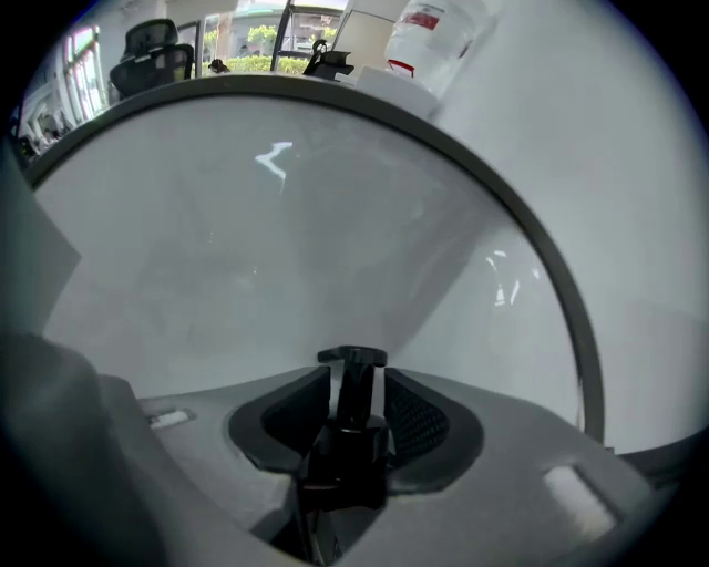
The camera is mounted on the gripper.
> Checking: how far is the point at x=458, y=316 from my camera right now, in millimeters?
96 millimeters
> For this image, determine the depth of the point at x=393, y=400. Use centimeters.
8.2 centimeters
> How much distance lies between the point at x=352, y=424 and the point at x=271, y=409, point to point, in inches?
2.4 inches
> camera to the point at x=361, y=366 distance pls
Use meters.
0.091 meters
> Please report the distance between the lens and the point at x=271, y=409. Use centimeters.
5.2 centimeters
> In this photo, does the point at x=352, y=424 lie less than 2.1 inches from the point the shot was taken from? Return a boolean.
false
